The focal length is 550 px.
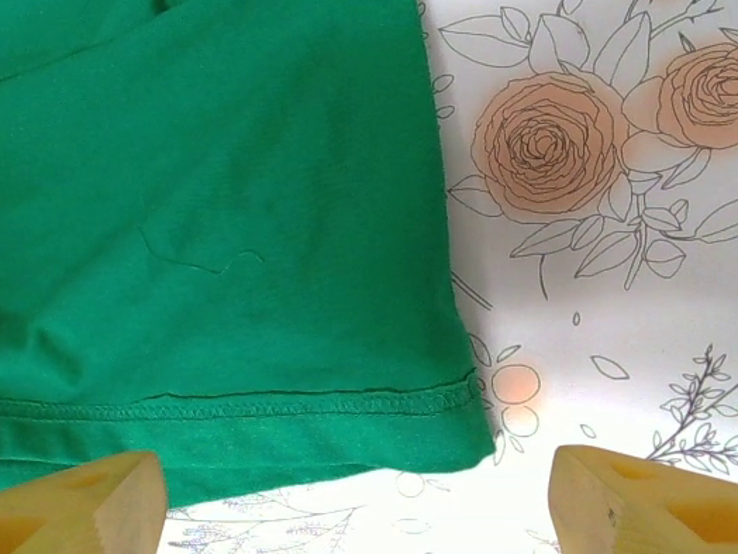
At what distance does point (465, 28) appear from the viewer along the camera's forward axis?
153 mm

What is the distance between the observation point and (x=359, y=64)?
0.521ft

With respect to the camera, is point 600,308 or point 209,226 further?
point 209,226

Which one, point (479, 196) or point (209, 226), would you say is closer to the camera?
point (479, 196)

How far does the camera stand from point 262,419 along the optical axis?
16.8cm

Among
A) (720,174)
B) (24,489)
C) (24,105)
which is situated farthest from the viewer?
(24,105)

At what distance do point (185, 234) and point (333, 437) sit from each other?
0.08 m

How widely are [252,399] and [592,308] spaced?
4.01 inches

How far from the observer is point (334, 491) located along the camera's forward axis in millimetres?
166

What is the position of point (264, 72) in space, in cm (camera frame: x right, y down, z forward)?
(-3.2, -6.2, 16.5)

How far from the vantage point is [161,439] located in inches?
7.03

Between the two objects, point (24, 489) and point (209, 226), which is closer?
point (24, 489)

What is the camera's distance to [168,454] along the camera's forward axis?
0.18 metres

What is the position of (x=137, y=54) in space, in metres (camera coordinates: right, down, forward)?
(-0.077, -0.074, 0.177)

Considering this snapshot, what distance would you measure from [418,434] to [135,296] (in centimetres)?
10.2

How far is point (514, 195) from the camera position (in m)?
0.15

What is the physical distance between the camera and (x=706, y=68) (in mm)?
137

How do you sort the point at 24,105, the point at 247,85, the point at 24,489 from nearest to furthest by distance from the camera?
the point at 24,489, the point at 247,85, the point at 24,105

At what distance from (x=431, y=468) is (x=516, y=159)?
0.09 meters

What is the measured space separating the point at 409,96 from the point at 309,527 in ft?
0.43

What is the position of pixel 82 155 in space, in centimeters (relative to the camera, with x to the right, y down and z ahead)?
(-10.0, -4.2, 18.6)

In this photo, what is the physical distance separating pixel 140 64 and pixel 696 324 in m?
0.18

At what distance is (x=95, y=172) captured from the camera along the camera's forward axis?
18.5cm
